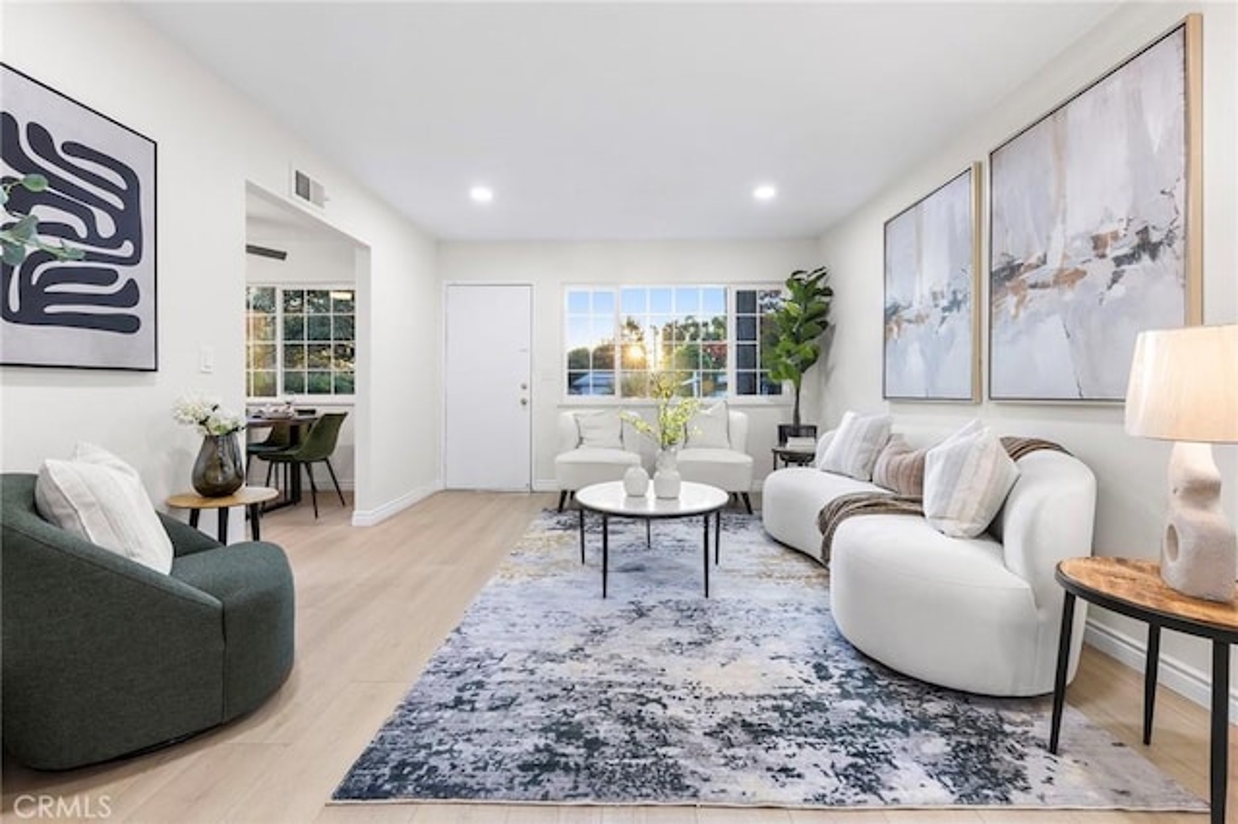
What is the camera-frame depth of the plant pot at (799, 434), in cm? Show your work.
Edge pixels: (777, 434), (817, 433)
True size parallel to the image plane: about 37.9 cm
Apparent size = sqrt((817 - 777)^2 + (434 - 433)^2) = 40 px
Focal length: about 570 px
Distance from the camera = focal length * true size / apparent size = 570 * 37.9 / 40 = 540.1 cm
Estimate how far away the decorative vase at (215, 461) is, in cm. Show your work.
Edge pixels: (218, 435), (218, 498)
True size parallel to the image plane: about 27.3 cm
Apparent size = 498 - 435 = 63 px
Distance from the camera = focal length * true size / apparent size = 570 * 27.3 / 63 = 247.0 cm
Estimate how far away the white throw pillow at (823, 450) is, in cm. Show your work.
Edge pixels: (834, 428), (814, 468)
True size parallel to the image plane: about 33.3 cm
Apparent size = sqrt((834 - 814)^2 + (468 - 428)^2) = 45 px
Distance from the camera = focal length * true size / apparent size = 570 * 33.3 / 45 = 421.8 cm
